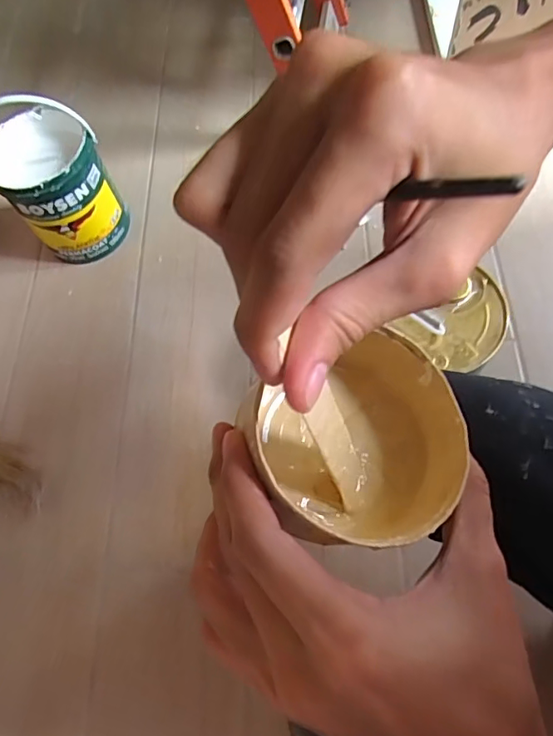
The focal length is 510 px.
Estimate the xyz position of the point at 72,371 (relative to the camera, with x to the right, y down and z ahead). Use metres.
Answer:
(-0.322, 0.005, 0.791)

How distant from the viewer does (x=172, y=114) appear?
108.5 cm

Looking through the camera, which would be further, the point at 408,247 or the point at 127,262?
the point at 127,262

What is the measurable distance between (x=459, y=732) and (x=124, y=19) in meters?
1.468

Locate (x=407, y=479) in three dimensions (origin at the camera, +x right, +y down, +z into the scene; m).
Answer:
(0.055, 0.047, 0.221)

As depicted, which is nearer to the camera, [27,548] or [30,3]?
[27,548]

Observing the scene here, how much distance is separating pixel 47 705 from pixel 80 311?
550 mm

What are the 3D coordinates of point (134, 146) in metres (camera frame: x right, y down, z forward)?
(-0.314, -0.489, 1.101)

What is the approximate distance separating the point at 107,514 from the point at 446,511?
62.3 cm

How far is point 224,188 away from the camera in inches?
5.60

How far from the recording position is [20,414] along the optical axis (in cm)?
78.5

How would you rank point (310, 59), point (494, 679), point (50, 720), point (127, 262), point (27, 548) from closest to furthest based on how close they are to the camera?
point (310, 59)
point (494, 679)
point (50, 720)
point (27, 548)
point (127, 262)

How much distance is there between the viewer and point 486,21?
84.7 centimetres

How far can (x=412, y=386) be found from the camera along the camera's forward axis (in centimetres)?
22.2

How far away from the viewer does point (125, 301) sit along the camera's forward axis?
79.4cm

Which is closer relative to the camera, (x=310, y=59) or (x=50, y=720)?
(x=310, y=59)

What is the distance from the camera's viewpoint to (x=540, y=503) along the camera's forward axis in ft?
1.248

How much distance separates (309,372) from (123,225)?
84.2 centimetres

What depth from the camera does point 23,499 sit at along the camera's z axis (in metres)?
0.726

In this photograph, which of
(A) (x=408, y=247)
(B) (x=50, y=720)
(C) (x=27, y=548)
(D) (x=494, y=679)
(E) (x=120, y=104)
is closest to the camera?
(A) (x=408, y=247)

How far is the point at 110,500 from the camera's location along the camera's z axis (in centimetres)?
71.7

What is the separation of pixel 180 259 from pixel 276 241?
0.746 meters

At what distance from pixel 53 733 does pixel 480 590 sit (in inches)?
25.34
